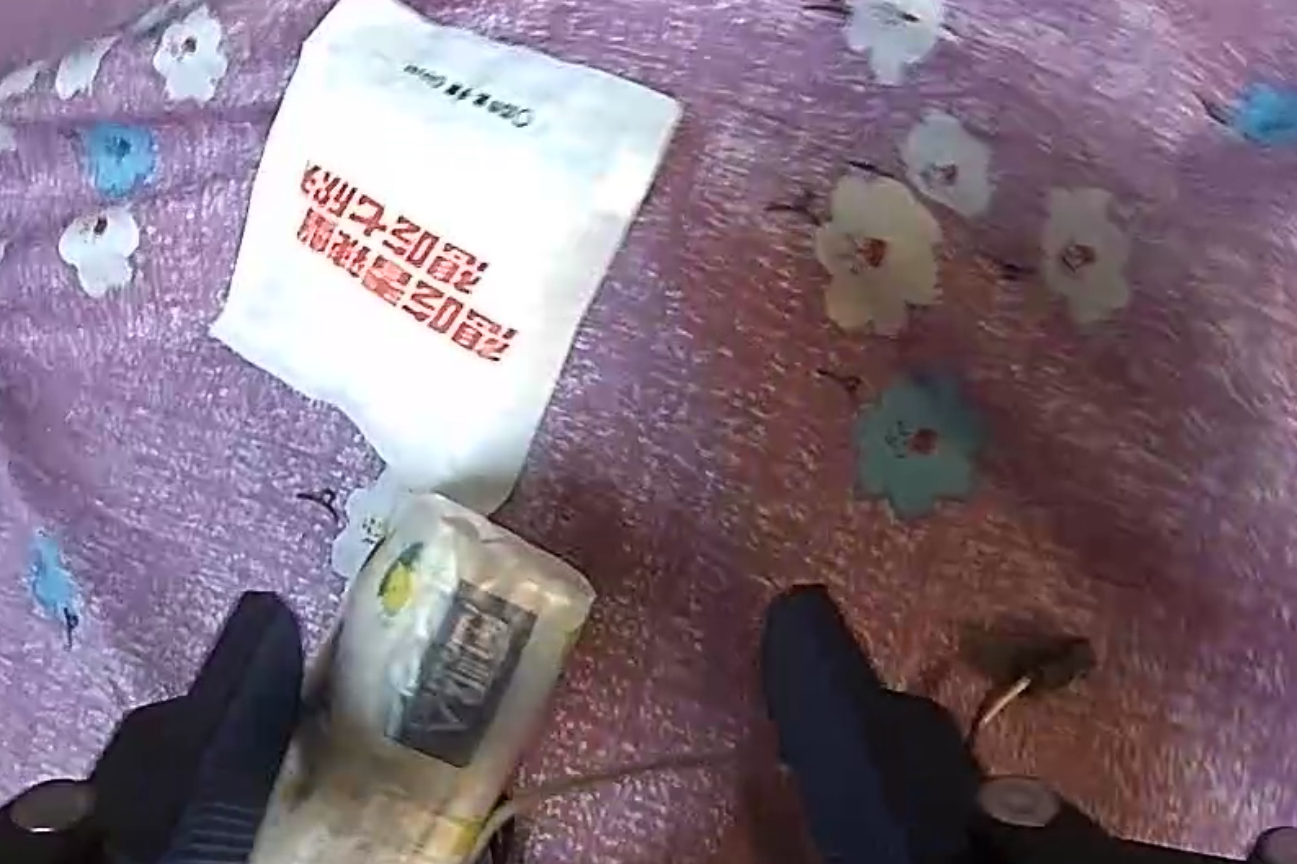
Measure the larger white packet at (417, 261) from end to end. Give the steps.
Actual span ≈ 7.3 cm
Opposite edges: (354, 421), (505, 45)
Apparent span = √((505 - 354)² + (421 - 45)²) = 405 px
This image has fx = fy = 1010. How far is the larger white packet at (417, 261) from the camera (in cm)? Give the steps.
Depth = focal length × actual span / apparent span = 1010 × 7.3 / 405 = 18.2 cm
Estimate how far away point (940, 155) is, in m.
0.15
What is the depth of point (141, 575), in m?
0.19
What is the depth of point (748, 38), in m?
0.17
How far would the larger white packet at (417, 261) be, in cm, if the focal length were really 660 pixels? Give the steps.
Depth = focal length × actual span / apparent span = 660 × 7.3 / 405 = 11.9 cm
